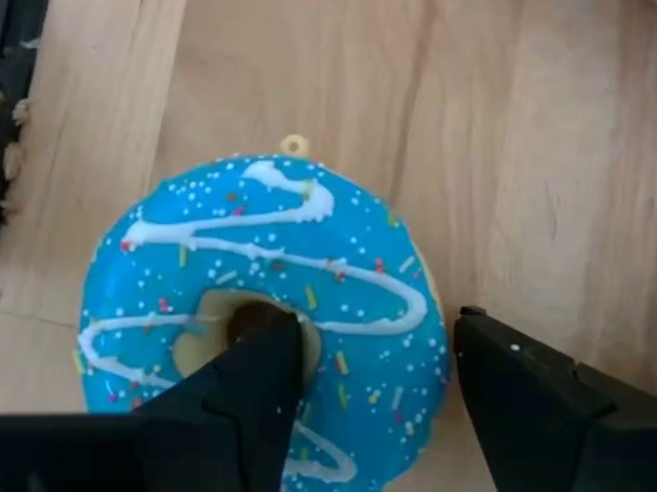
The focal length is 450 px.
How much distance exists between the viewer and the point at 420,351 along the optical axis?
8.2cm

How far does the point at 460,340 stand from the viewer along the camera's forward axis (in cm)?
9.9

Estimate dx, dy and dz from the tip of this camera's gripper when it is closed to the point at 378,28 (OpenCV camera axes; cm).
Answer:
(0.0, -7.4, 0.3)

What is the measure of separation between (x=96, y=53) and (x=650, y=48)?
5.58 inches

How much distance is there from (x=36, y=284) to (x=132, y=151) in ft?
0.146

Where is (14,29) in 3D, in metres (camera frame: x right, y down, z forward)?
(-0.089, -0.062, 0.126)

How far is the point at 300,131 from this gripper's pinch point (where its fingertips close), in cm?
5.2

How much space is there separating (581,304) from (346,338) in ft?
0.191

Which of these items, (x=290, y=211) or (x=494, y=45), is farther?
(x=494, y=45)

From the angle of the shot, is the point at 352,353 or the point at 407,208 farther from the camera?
the point at 407,208

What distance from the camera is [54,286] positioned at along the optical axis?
119mm

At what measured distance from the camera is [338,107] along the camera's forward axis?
112 millimetres

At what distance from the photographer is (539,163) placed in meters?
0.104

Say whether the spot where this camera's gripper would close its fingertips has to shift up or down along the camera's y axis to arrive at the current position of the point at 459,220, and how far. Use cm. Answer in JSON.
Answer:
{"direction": "up", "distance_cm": 2.5}

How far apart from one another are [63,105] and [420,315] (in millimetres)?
111

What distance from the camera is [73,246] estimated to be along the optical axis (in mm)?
119

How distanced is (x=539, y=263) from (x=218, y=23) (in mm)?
102

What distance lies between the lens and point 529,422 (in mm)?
71

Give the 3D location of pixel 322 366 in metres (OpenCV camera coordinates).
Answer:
(-0.001, 0.023, 0.083)

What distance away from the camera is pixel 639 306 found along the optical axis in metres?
0.099

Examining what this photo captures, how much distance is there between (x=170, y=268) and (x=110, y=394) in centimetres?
2.8

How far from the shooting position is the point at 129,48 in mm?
121

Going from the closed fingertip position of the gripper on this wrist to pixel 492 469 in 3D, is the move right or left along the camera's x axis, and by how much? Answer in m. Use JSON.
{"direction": "right", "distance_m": 0.020}

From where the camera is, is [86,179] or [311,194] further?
[86,179]

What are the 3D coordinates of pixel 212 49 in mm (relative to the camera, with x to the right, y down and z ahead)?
(-31, -52, 118)
